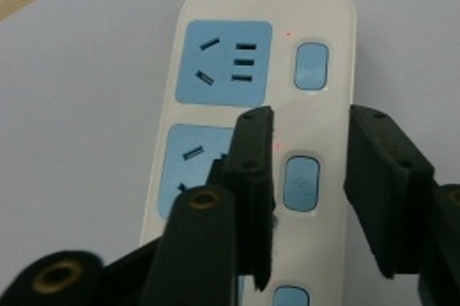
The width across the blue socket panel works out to 3.4cm.
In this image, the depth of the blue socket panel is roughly 14.6cm.
